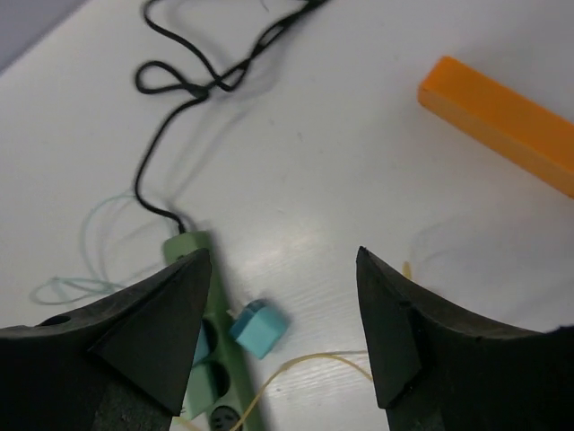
### Is the spot at (45, 182) in excess of 77 cm from the lens?
No.

### The spot at (278, 323): less than 20 cm from camera?
No.

### the depth at the spot at (351, 218)?
35.1 cm.

### camera to the spot at (465, 198) distance pls
31.7 cm.

### in the picture how much farther away the spot at (68, 114) is than the spot at (447, 195)
15.6 cm.

### Estimate the distance that separates the spot at (68, 114) and the spot at (55, 180).
9.3 cm.

### Need depth of the spot at (55, 180) from the camera.
48.3 cm.

